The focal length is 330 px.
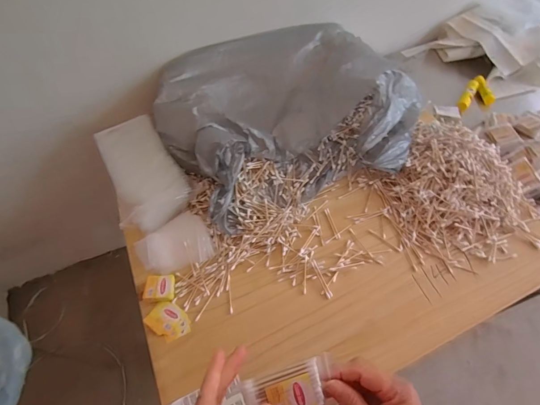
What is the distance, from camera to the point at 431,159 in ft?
2.14

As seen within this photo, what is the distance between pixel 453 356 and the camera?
2.966ft

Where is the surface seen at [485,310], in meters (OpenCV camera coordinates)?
(0.370, 0.186, 0.546)

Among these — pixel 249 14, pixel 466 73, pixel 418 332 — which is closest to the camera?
pixel 418 332

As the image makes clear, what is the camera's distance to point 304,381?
0.31 m

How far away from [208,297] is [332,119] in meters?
0.42

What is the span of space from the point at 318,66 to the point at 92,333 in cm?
103.0

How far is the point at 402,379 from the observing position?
0.31 m

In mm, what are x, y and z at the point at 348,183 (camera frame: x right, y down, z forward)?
(168, -42, 694)

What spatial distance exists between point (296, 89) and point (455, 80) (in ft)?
1.82

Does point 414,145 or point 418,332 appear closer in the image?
point 418,332

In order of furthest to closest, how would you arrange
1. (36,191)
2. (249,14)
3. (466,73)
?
(249,14)
(36,191)
(466,73)

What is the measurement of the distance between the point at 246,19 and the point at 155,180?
4.126 ft

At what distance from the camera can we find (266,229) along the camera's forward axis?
634 mm

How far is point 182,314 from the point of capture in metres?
0.57

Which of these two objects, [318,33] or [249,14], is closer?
[318,33]

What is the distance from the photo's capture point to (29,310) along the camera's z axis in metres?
1.05

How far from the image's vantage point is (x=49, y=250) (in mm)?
1160

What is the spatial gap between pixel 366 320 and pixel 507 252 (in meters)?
0.29

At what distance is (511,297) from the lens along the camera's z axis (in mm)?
561

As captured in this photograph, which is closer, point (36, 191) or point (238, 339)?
point (238, 339)

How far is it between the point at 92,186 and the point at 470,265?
4.107ft

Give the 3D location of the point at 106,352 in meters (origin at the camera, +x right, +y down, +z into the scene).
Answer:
(-0.477, 0.438, 0.973)
